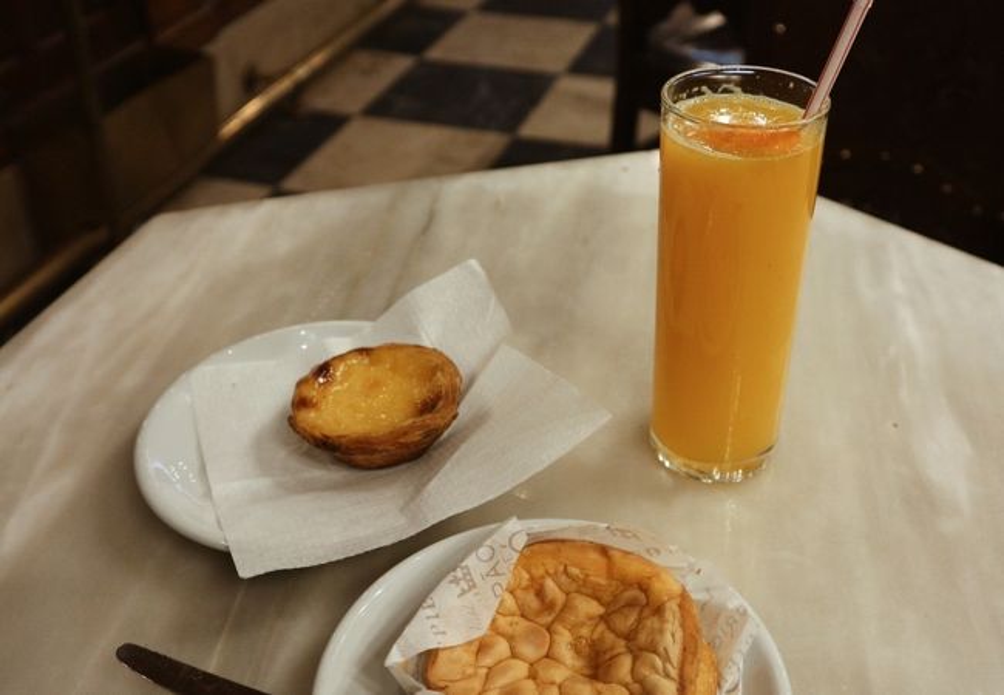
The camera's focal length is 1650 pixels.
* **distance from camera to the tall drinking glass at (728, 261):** 62.0 cm
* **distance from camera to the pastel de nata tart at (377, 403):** 67.0 cm
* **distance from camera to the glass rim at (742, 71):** 64.3 cm
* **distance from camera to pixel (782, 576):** 61.8 cm
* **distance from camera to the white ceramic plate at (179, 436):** 66.7 cm
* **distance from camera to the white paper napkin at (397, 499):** 63.4 cm
